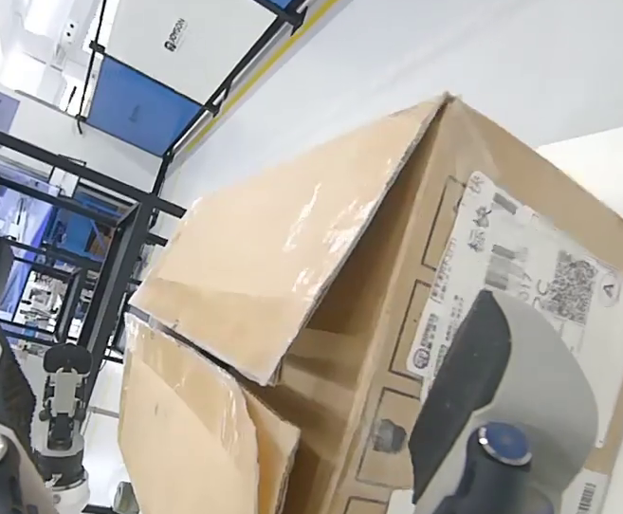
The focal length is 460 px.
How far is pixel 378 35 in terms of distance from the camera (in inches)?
77.76

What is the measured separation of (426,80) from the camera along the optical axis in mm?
1597

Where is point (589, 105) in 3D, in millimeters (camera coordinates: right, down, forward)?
(590, -312, 1048)

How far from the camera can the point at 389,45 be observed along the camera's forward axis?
1878 millimetres

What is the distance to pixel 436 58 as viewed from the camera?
5.221ft

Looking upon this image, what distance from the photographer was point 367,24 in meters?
2.099

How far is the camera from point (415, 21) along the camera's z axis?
1770 millimetres

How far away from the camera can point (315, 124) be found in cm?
219.9

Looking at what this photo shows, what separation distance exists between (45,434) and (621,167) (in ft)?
1.880

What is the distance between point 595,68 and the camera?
1067 millimetres

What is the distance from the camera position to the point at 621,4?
41.99 inches

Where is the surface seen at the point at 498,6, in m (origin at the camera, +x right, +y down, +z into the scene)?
(0.541, -0.717, 1.413)

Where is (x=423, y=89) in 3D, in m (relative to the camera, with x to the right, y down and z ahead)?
(0.362, -0.529, 1.587)
